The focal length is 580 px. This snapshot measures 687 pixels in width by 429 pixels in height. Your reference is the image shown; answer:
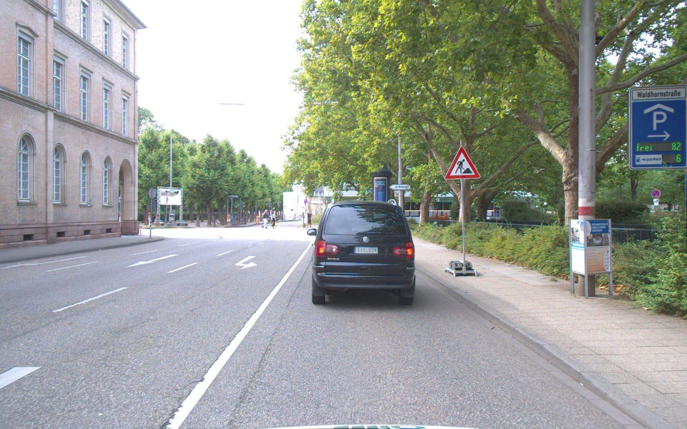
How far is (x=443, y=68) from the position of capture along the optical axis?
11.3 metres

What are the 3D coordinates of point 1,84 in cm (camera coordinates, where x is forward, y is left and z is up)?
(2252, 1356, 471)

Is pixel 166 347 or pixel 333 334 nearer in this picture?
pixel 166 347

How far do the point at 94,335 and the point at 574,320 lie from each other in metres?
6.15

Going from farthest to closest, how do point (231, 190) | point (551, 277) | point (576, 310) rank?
point (231, 190) > point (551, 277) > point (576, 310)

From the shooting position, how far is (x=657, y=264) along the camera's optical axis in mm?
8651

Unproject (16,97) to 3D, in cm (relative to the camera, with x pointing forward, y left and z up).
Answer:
(2337, 1344, 438)

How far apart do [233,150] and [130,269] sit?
57275mm

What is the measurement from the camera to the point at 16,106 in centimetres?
2361

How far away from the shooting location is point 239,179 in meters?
70.4

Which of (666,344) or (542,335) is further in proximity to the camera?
(542,335)

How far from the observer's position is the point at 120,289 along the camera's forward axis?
11.1 meters

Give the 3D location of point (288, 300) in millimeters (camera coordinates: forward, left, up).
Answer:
(10178, 1062, -1501)

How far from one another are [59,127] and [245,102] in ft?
42.8

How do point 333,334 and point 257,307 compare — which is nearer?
point 333,334

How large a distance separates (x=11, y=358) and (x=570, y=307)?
7.30 m

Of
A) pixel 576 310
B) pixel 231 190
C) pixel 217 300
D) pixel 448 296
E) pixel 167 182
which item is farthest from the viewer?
pixel 231 190

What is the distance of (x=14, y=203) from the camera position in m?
23.5

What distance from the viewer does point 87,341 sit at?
663 cm

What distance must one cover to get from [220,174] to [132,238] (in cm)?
2803

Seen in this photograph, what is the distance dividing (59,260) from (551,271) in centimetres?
1521

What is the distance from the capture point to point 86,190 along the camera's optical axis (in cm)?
3160

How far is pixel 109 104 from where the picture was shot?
1367 inches
